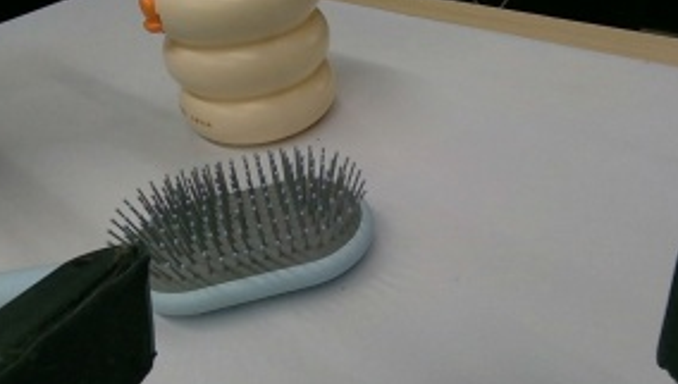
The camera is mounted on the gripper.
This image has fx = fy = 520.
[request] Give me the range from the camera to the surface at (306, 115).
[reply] about 32.5 centimeters
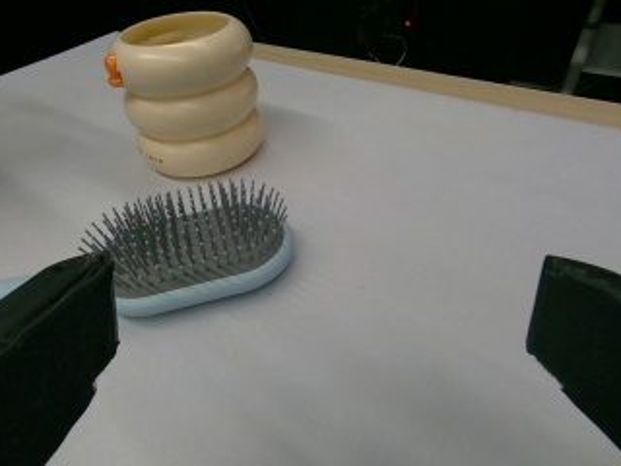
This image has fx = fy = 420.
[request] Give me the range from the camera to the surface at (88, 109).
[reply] about 43.8 centimeters
